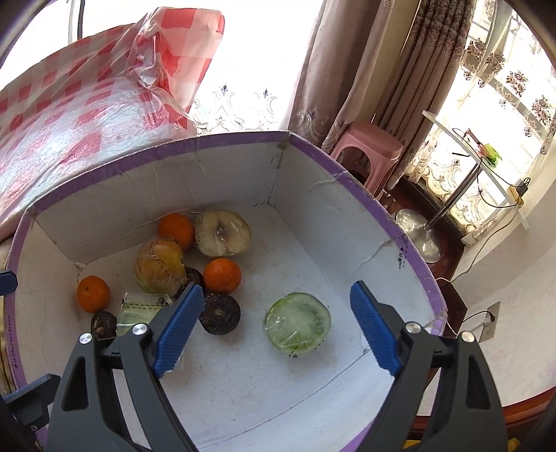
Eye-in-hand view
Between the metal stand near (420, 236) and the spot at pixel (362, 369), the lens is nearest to the spot at pixel (362, 369).
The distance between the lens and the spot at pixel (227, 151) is 0.208 m.
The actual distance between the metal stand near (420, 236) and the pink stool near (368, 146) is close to 0.758 m.
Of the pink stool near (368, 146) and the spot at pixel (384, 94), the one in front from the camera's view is the pink stool near (368, 146).
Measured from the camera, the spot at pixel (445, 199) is 1.252 m away.
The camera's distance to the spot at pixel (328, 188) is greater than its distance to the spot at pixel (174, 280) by 0.039 m.
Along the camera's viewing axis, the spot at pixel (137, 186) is 0.176 m out.
